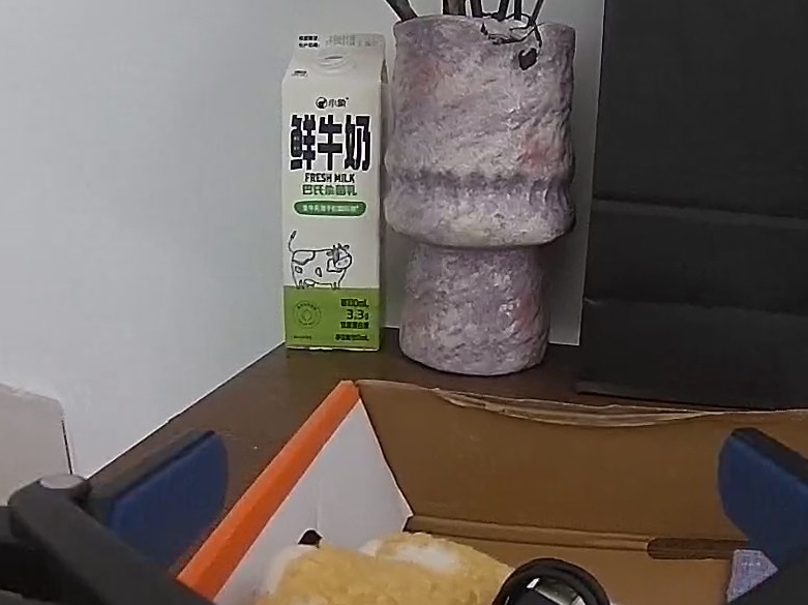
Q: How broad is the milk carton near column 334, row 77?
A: ~71 millimeters
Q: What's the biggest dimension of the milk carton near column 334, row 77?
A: ~235 millimeters
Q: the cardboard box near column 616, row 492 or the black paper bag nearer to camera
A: the cardboard box
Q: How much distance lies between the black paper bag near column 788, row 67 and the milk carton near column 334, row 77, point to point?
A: ~314 millimeters
